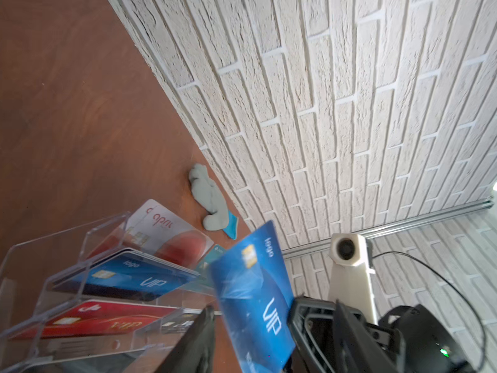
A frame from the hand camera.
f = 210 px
Q1. Copying the photo's arrangement of the blue VIP credit card @ (x=248, y=273) and the red card @ (x=97, y=317) onto a shelf, which side would the blue VIP credit card @ (x=248, y=273) occupy, right or left?
A1. right

Q2. If the arm jogs its gripper a bit to the left in the camera image, does that move it toward or away from the red card @ (x=97, y=317)?
A2. toward

